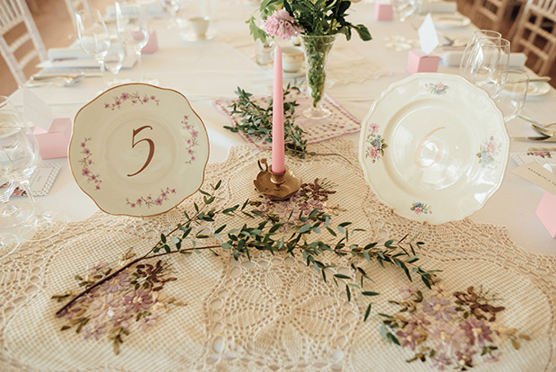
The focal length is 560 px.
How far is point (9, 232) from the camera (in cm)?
91.5
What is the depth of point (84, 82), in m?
1.394
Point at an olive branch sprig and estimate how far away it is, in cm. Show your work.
Pixel: (274, 243)
Edge pixels: (73, 296), (417, 253)
Size in pixels = sqrt((417 - 73)**2 + (296 - 253)**2) = 347 px
Physical size ~ 53.7 cm
Distance = focal length * physical size / size in pixels = 560 * 53.7 / 347 = 86.7 cm
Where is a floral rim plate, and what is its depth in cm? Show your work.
Pixel: (434, 147)
Edge pixels: (395, 83), (473, 210)
Size in pixels = sqrt((473 - 395)**2 + (210 - 83)**2) = 149 px
Physical size ~ 24.7 cm
Distance = focal length * physical size / size in pixels = 560 * 24.7 / 149 = 92.8 cm
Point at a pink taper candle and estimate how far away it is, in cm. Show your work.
Pixel: (278, 116)
Edge pixels: (277, 45), (278, 172)
Size in pixels = sqrt((278 - 277)**2 + (172 - 45)**2) = 127 px
Physical size ~ 20.7 cm
Distance = focal length * physical size / size in pixels = 560 * 20.7 / 127 = 91.3 cm
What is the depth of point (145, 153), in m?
0.918
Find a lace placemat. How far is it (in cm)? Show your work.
Pixel: (306, 123)
Edge pixels: (214, 105), (360, 123)
Size in pixels = sqrt((360 - 214)**2 + (123 - 105)**2) = 147 px
Physical size ~ 31.7 cm
Distance = focal length * physical size / size in pixels = 560 * 31.7 / 147 = 120.8 cm
